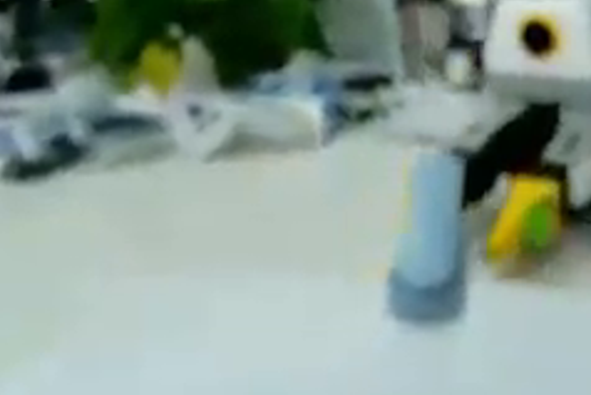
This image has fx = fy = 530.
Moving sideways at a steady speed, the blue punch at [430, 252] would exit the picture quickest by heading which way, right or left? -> Right.
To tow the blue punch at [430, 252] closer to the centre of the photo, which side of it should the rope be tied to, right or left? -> Left.
